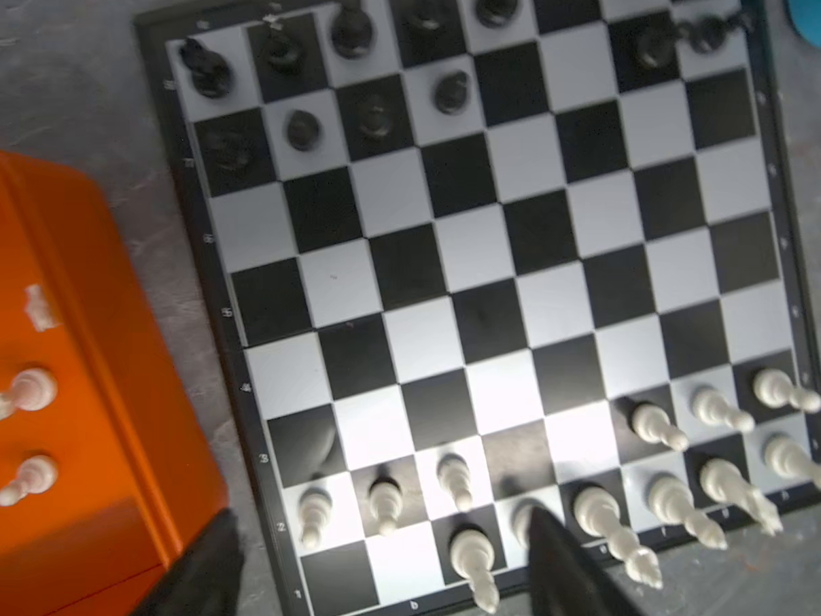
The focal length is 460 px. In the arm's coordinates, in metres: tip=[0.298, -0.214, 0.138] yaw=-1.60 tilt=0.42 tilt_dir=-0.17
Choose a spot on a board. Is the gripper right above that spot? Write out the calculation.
Board: pixel (514, 249)
Where the gripper would land: (364, 375)
Gap right in the picture ≈ 0.068 m
Gap up in the picture ≈ 0.054 m
Picture right, in the arm's axes = (cos(yaw), sin(yaw)) = (cos(-1.60), sin(-1.60)) = (-0.029, -1.000)
Picture up, in the arm's axes = (-sin(yaw), cos(yaw)) = (1.000, -0.029)
Move = gap right × picture right + gap up × picture up = 0.068 × (-0.029, -1.000) + 0.054 × (1.000, -0.029) = (0.052, -0.070) m
New position = tip + move = (0.298, -0.214) + (0.052, -0.070) = (0.350, -0.284) m
Distance to move = √(0.052² + (-0.070)²) = 0.087 m
Lined up (within 0.02 m)? 0.087 ≥ 0.02, so no
